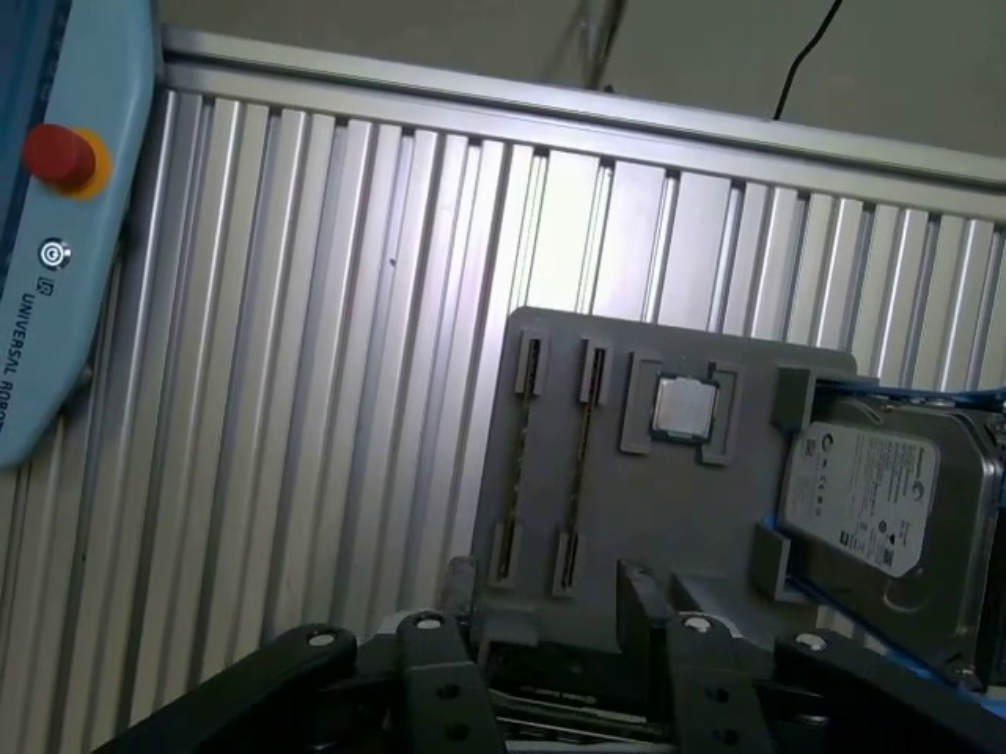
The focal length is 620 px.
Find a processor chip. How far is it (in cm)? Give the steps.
Position in the image: (684, 406)
Endpoints: (654, 404), (713, 414)
Apparent span = √((713 − 654)² + (414 − 404)²) = 60 px
Real span ≈ 3.4 cm
Distance from the camera = focal length × real span ÷ apparent span = 620 × 3.4 ÷ 60 = 35.1 cm
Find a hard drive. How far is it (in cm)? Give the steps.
Position in the image: (881, 495)
Endpoints: (886, 641), (900, 392)
Apparent span = √((900 − 886)² + (641 − 392)²) = 249 px
Real span ≈ 10.7 cm
Distance from the camera = focal length × real span ÷ apparent span = 620 × 10.7 ÷ 249 = 26.6 cm
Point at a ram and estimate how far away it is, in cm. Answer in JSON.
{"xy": [580, 462], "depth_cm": 36.0}
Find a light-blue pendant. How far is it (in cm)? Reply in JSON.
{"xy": [47, 236], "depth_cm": 32.8}
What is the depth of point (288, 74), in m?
0.36
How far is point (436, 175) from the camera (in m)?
0.37
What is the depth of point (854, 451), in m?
0.30
